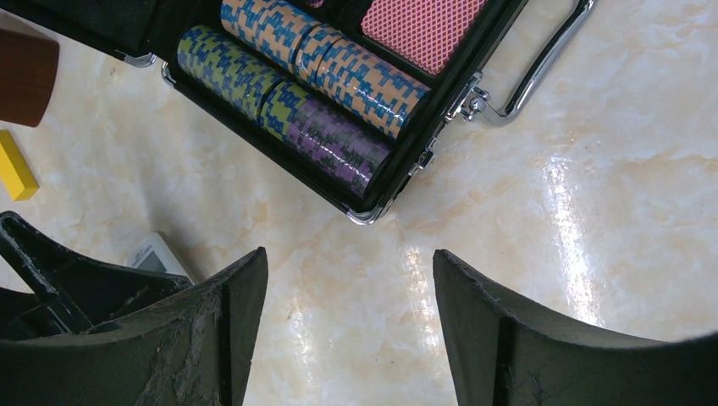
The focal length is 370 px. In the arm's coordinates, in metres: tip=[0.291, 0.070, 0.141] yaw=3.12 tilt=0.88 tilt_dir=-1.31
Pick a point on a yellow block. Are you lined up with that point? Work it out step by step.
Yellow block: at (19, 179)
Spot straight below the gripper: (407, 228)
Error right in the picture ≈ -0.403 m
Error up in the picture ≈ 0.038 m
Picture right, in the arm's axes = (cos(yaw), sin(yaw)) = (cos(3.12), sin(3.12)) = (-1.000, 0.022)
Picture up, in the arm's axes = (-sin(yaw), cos(yaw)) = (-0.022, -1.000)
Move = error right × picture right + error up × picture up = -0.403 × (-1.000, 0.022) + 0.038 × (-0.022, -1.000) = (0.402, -0.047) m
Goal = tip + move = (0.291, 0.070) + (0.402, -0.047) = (0.693, 0.023) m
Distance to move = √(0.402² + (-0.047)²) = 0.405 m
Lined up (within 0.02 m)? 0.405 ≥ 0.02, so no
